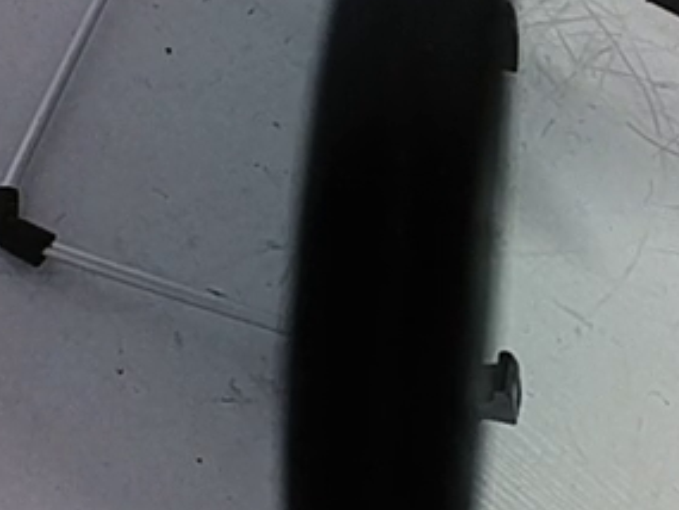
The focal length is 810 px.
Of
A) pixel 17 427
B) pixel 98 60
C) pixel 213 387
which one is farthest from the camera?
pixel 98 60

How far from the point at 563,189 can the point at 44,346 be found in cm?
22.3

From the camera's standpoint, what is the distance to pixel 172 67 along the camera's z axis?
0.905 ft

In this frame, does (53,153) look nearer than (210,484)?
No

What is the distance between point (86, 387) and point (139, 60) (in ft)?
0.38

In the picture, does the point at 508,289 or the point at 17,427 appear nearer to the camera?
the point at 17,427

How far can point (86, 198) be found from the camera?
0.788 ft

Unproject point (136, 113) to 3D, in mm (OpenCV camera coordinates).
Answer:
(-68, -46, 262)

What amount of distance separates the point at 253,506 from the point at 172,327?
5.6 cm

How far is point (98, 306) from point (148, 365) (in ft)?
0.07

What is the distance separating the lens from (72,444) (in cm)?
20.7

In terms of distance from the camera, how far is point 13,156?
235 mm

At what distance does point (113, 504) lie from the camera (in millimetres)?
204

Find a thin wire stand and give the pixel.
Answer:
[13, 225]

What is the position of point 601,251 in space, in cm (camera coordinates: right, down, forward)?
(11.1, -0.1, 33.2)

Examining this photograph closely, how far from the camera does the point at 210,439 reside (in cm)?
22.4

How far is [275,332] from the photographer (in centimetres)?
24.9

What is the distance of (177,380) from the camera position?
228 mm
